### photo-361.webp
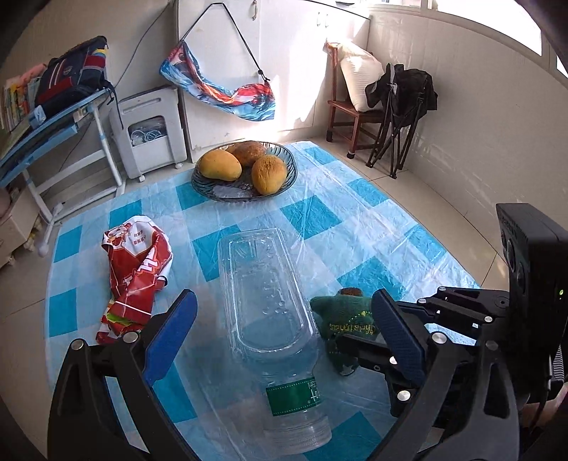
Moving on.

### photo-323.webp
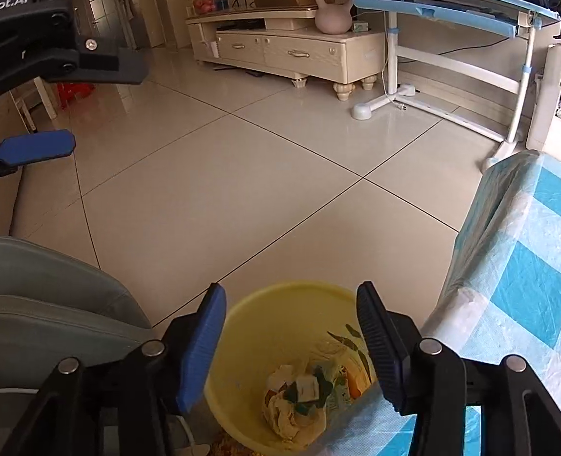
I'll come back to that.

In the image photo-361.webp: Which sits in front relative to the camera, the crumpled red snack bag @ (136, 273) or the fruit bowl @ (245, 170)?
crumpled red snack bag
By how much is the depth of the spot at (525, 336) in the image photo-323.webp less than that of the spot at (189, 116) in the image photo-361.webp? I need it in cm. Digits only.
81
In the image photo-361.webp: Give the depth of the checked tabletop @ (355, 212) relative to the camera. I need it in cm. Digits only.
27
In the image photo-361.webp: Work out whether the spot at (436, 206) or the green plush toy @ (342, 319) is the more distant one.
spot at (436, 206)
